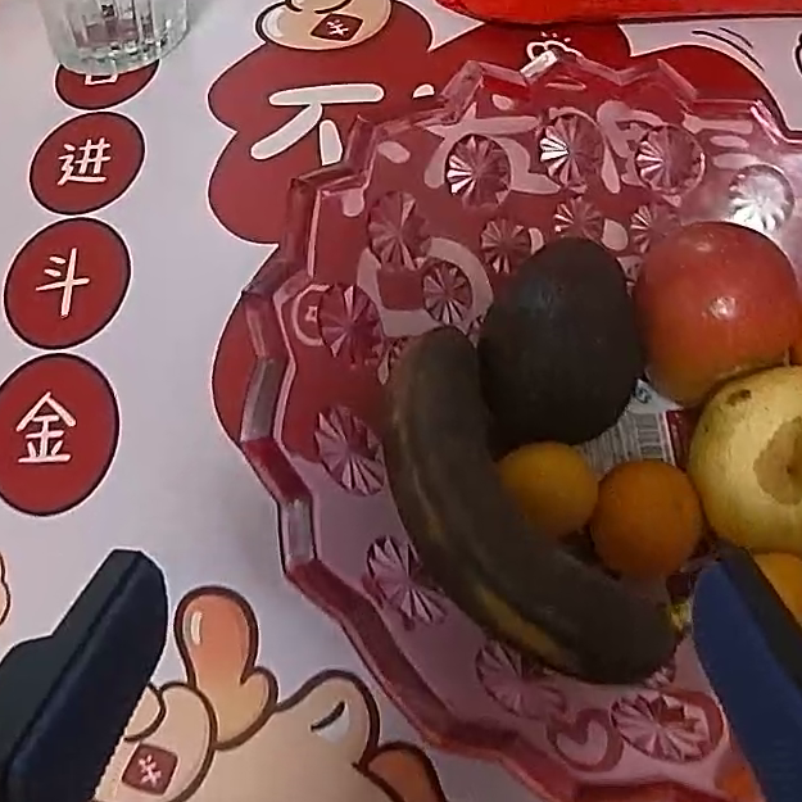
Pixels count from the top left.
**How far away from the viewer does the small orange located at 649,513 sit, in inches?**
9 in.

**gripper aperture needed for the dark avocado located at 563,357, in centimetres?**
5 cm.

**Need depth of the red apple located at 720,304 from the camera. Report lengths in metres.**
0.25 m.

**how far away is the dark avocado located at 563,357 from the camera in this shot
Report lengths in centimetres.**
25 cm.

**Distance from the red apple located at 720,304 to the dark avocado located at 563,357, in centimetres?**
6 cm.

